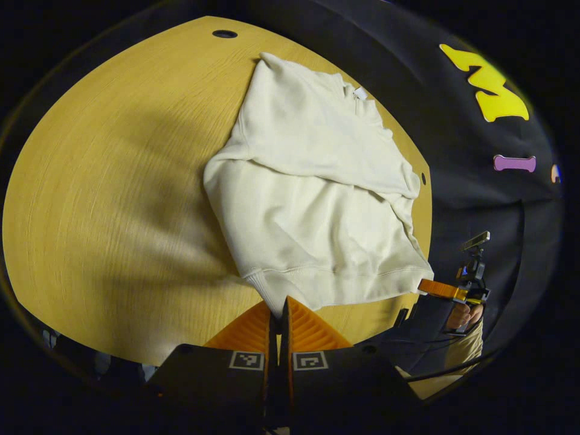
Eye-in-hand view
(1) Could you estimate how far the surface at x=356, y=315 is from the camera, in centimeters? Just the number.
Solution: 32.6
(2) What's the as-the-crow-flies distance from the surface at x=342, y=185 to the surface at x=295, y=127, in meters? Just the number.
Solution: 0.116
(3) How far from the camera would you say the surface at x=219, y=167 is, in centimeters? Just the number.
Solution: 16.8
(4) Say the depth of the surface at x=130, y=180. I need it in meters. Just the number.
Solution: 0.126
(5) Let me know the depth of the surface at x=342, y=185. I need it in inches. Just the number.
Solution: 10.8
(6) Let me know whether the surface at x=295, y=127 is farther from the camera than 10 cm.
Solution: Yes
